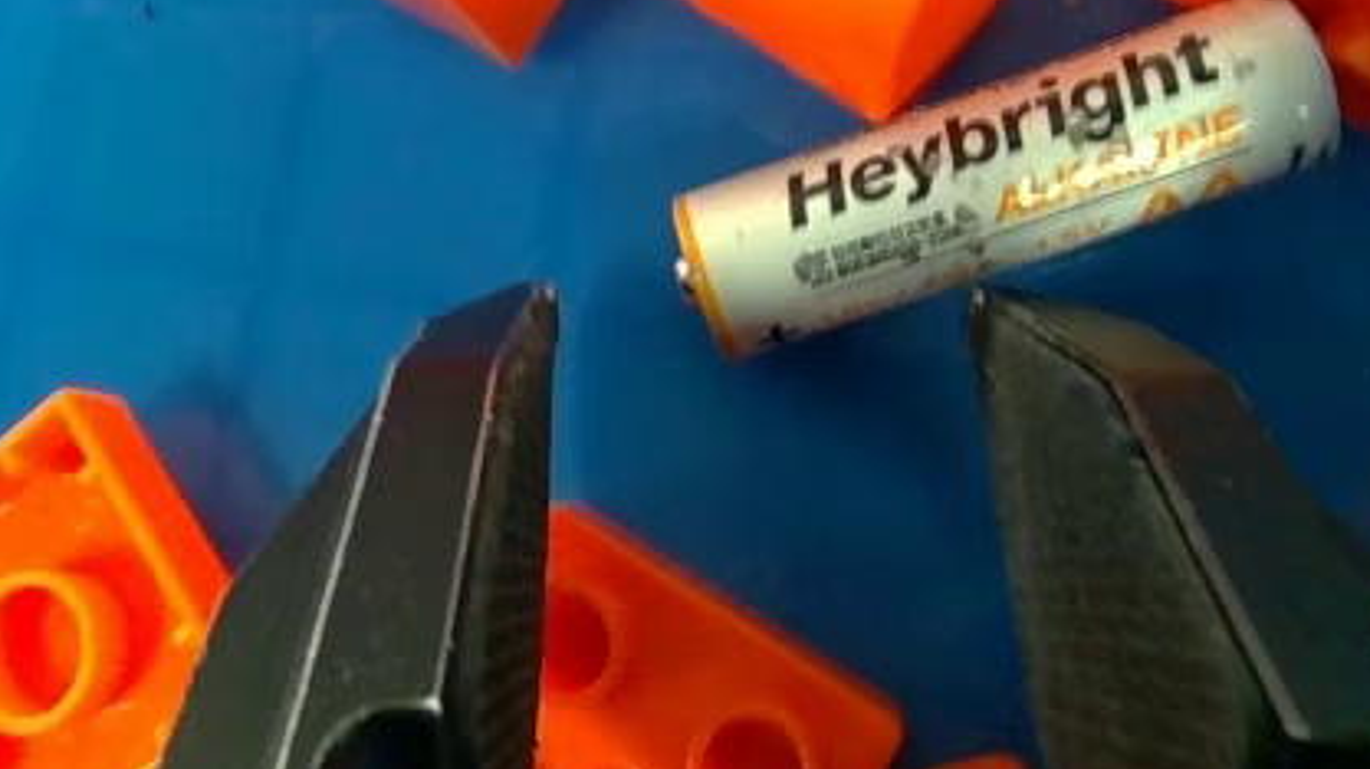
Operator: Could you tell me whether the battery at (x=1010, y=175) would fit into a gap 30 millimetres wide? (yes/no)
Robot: Yes.
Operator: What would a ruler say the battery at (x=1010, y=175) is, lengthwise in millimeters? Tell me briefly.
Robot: close to 51 millimetres
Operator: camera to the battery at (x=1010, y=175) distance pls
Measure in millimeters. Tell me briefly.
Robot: The battery at (x=1010, y=175) sits about 99 millimetres away.
